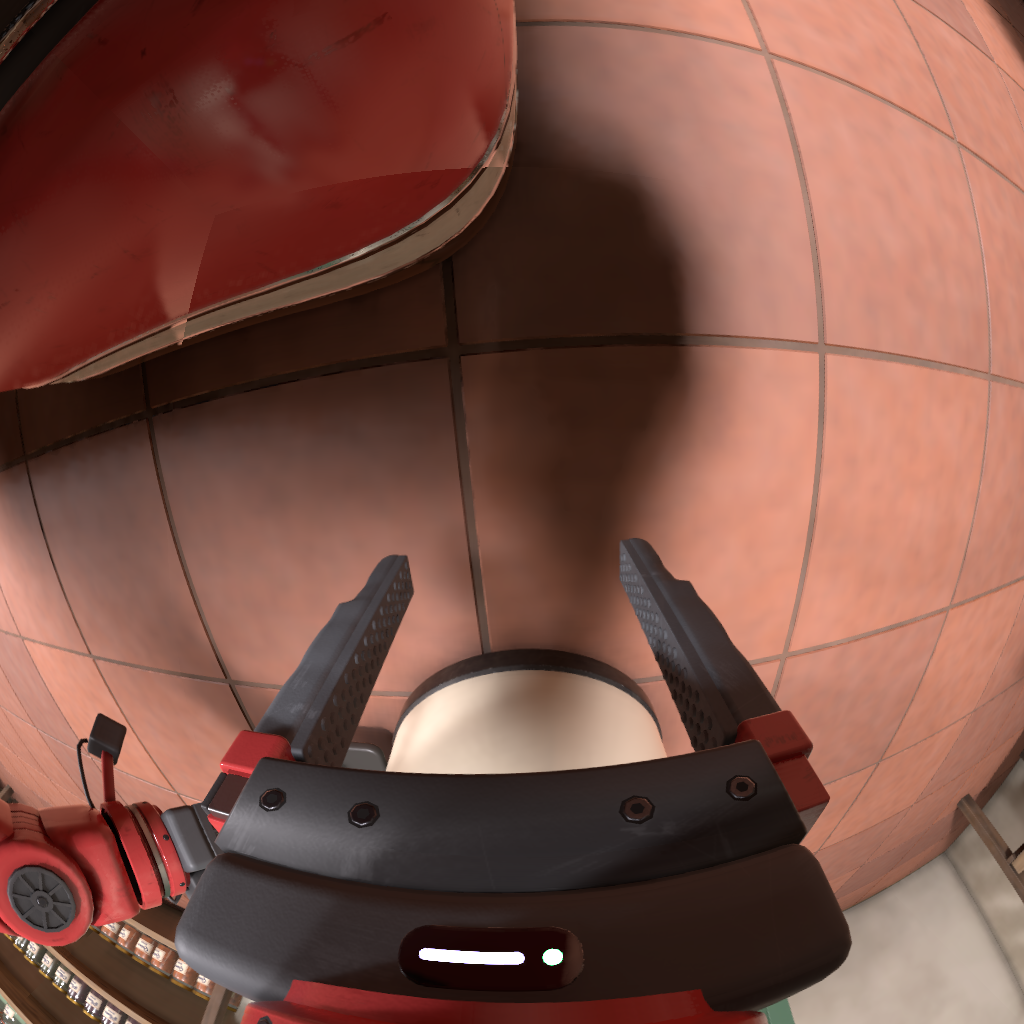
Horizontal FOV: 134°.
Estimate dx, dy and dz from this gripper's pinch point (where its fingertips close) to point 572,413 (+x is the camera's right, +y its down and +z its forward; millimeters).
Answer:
(39, -86, 114)

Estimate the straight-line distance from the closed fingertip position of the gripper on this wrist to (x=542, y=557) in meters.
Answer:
0.15

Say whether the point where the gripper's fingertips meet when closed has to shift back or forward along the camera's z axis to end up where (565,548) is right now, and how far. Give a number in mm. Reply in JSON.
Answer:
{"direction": "forward", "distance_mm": 144}

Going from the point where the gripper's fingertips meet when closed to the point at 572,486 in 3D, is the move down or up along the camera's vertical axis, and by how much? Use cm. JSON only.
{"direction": "up", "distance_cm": 3.9}

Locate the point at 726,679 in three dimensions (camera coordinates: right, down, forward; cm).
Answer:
(4.6, 3.6, 8.1)

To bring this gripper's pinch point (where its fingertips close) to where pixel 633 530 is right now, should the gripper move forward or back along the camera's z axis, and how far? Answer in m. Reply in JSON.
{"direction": "forward", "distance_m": 0.139}

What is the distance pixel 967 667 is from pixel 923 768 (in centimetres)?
25.8

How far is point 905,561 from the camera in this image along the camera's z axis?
314mm

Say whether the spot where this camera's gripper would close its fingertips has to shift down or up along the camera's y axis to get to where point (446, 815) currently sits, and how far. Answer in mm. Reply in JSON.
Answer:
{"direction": "down", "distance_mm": 19}

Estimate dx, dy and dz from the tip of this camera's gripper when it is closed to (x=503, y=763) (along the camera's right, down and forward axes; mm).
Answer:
(-6, 126, 61)

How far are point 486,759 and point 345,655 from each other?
6.81 inches

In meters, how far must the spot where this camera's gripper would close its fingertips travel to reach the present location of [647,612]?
0.06

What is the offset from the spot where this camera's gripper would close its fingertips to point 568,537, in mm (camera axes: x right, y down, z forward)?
(39, -3, 141)

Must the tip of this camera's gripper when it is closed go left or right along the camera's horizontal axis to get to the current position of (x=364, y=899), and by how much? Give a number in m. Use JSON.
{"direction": "left", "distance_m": 0.018}

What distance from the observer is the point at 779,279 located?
0.24 m

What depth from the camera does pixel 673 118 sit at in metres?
0.21

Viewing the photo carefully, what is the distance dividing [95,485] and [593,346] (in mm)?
479

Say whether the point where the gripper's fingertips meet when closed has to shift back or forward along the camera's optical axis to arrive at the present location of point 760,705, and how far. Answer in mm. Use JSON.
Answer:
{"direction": "back", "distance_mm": 95}

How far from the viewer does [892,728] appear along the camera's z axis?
39.4 cm

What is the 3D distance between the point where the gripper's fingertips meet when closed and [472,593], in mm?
164
